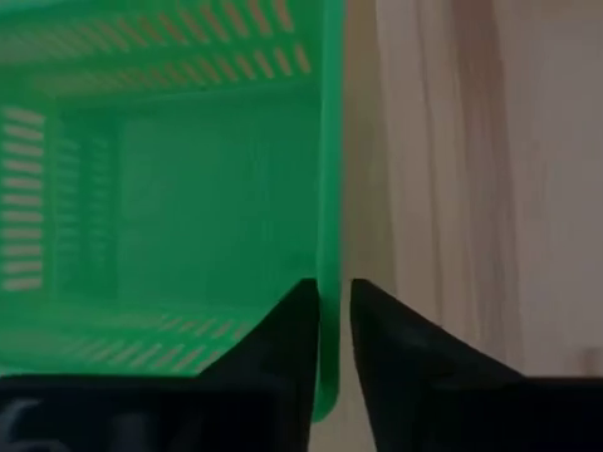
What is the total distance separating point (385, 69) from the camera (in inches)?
11.22

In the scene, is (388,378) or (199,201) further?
(199,201)

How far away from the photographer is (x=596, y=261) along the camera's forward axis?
0.827 feet

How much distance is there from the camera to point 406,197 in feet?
0.922

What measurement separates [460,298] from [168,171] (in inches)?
8.15

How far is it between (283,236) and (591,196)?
0.195m

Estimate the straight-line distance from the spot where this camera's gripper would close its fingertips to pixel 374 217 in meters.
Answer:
0.183

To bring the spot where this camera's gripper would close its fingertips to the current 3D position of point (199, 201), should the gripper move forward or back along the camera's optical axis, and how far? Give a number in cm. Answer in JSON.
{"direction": "forward", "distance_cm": 13.7}

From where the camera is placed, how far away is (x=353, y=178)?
0.290 metres

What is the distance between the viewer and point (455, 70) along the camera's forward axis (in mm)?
274

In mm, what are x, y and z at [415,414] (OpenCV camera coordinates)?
(18, 30, 64)

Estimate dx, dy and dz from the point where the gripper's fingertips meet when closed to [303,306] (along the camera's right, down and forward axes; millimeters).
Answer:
(-10, -3, -23)

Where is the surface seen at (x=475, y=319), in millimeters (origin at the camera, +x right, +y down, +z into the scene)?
(116, 62, 269)

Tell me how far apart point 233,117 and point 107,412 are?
22.4cm

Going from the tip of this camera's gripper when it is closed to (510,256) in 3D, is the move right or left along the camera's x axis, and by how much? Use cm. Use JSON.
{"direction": "right", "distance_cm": 12.6}

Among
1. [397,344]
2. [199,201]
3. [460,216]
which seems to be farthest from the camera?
[460,216]

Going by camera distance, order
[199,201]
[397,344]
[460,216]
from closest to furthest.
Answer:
1. [397,344]
2. [199,201]
3. [460,216]

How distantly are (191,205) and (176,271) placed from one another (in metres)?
0.042

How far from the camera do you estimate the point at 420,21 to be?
280mm

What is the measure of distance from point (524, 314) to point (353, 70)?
7.95 inches

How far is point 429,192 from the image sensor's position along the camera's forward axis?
10.91 inches

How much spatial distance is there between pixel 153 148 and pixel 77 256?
0.086m

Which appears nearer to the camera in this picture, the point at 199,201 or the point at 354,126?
the point at 199,201

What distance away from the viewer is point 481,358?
64 mm

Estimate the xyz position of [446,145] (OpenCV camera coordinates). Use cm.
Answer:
(9.8, -5.5, 27.5)

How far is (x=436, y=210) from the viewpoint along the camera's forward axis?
276mm
